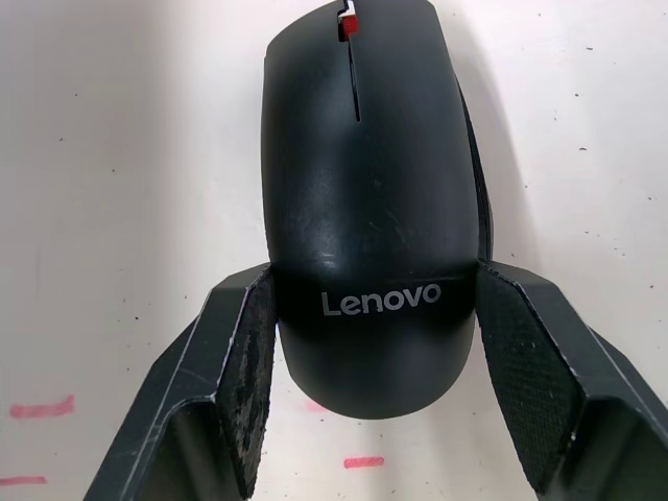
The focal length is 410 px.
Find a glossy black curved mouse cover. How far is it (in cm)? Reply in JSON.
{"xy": [370, 185], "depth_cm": 8.8}
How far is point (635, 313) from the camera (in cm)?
11.6
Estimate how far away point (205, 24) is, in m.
0.147
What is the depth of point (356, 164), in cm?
9.0
